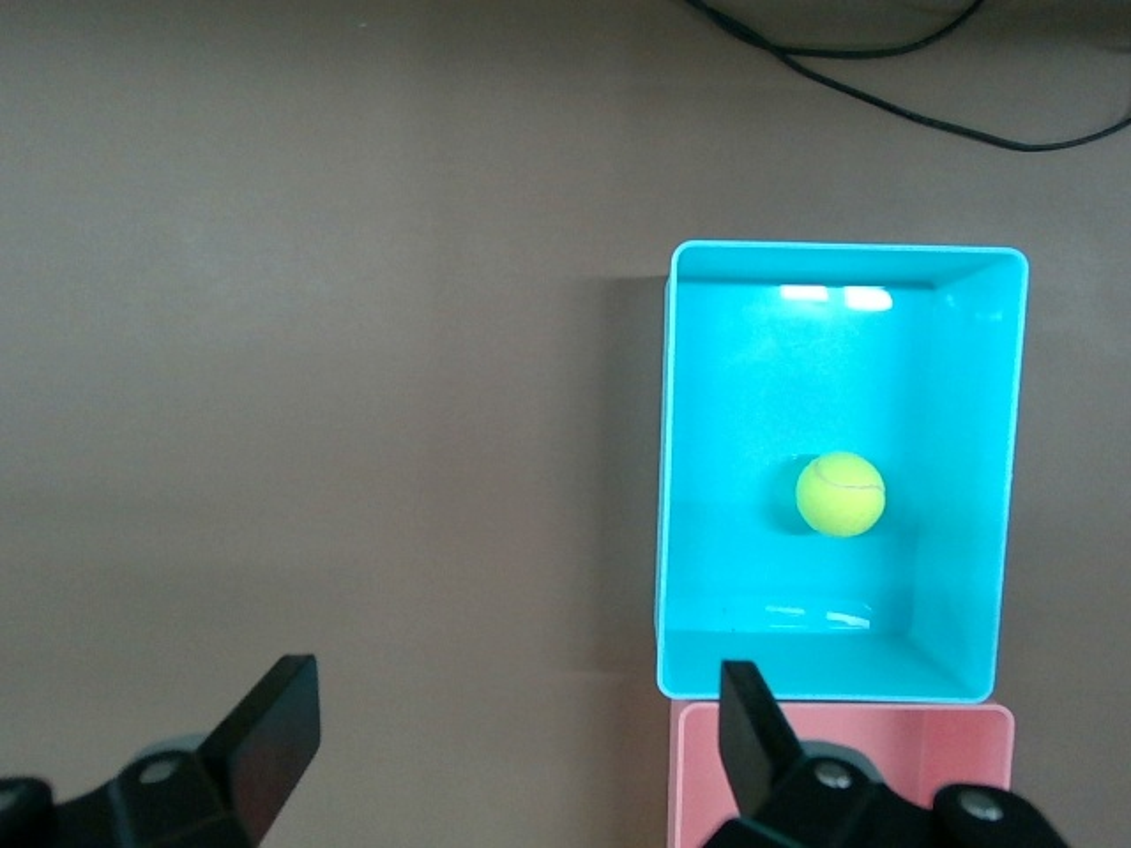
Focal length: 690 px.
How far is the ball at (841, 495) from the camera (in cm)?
49.8
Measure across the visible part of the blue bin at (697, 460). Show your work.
True size ≈ 32.1 cm
Opposite edges: (833, 698), (847, 244)
Apparent size = √((847 − 833)² + (698 − 244)²) = 454 px
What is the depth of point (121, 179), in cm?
55.5
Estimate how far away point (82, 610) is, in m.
0.582
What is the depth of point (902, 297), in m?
0.561
